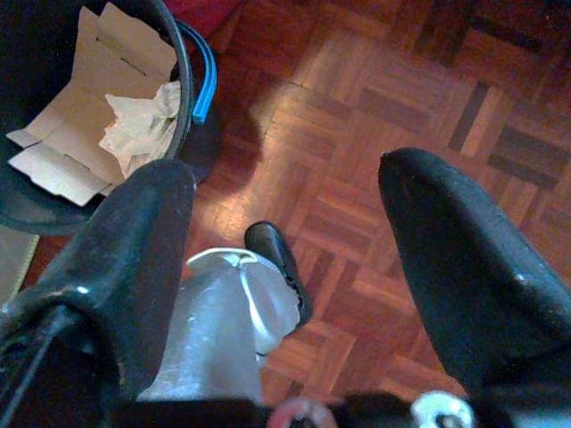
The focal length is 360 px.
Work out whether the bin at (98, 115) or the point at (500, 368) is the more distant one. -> The bin at (98, 115)
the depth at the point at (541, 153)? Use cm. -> 60.5 centimeters
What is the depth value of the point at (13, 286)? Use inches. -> 25.4 inches
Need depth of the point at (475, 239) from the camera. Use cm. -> 6.1 centimeters
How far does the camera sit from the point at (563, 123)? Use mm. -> 598 millimeters
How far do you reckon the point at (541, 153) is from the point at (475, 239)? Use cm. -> 68.5 centimeters
